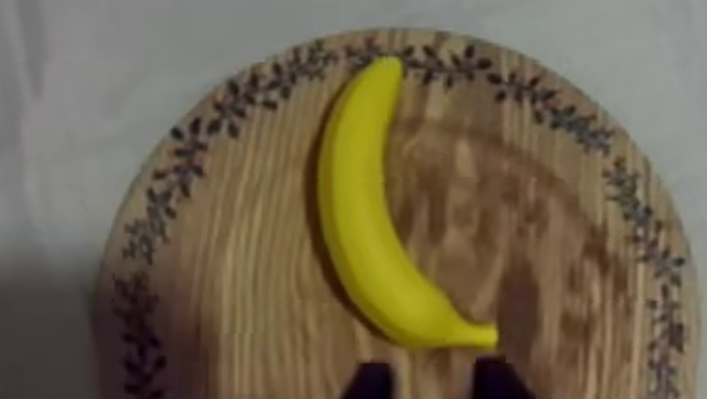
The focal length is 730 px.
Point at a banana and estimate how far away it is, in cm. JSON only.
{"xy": [408, 309], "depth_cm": 35.3}
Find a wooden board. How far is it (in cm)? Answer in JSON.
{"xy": [531, 209], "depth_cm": 39.7}
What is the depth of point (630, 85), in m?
0.435
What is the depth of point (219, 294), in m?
0.359
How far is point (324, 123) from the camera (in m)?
0.390
